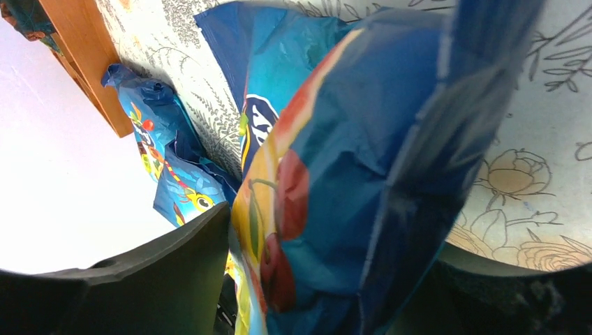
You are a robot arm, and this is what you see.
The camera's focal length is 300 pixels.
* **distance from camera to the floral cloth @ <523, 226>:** 0.103m
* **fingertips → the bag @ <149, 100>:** 0.214m
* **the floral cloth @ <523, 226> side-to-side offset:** Right: 0.079m
